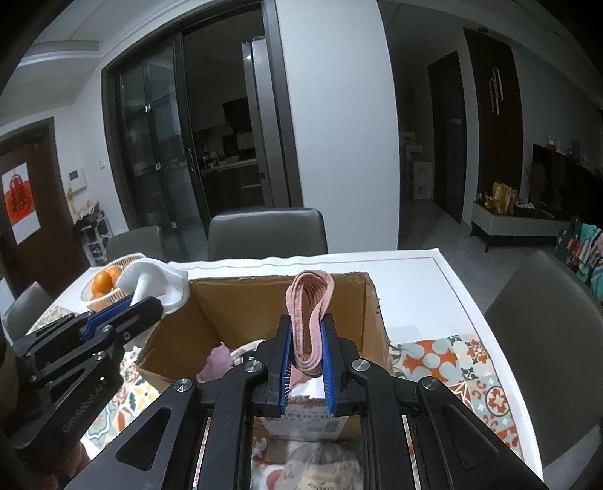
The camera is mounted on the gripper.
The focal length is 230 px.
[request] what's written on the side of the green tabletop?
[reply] the tabletop is actually white, with no writing visible on it
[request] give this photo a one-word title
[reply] sorting
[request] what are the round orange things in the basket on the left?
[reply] oranges, by the look of them
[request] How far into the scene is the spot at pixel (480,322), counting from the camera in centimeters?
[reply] 32.0
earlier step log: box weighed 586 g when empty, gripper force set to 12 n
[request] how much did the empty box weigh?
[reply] 586 g
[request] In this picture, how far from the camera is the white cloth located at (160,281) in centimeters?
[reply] 14.2
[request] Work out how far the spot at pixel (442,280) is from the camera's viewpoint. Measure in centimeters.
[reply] 44.8
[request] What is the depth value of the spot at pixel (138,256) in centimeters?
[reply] 59.9
